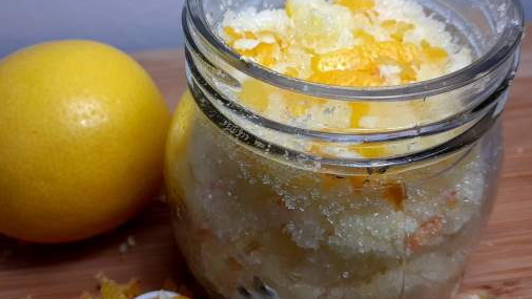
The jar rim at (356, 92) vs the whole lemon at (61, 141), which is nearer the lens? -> The jar rim.
